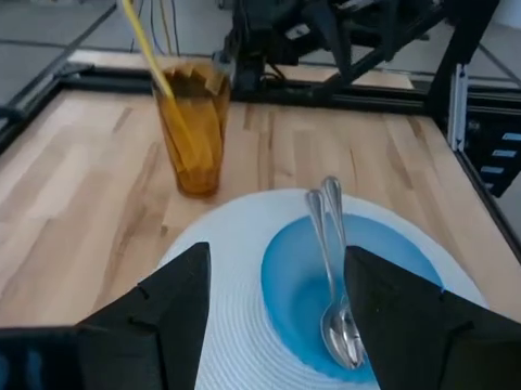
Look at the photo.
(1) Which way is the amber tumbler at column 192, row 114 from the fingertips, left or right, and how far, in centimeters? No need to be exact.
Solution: left: 8 cm
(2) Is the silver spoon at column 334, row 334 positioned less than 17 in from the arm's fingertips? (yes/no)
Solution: yes
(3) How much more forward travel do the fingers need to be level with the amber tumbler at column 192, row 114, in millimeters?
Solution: 321 mm
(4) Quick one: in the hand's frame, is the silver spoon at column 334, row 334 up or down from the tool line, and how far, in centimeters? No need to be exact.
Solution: down: 19 cm
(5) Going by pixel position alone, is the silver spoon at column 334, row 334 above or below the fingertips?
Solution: below
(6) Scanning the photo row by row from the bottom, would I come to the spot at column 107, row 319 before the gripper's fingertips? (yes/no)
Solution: yes
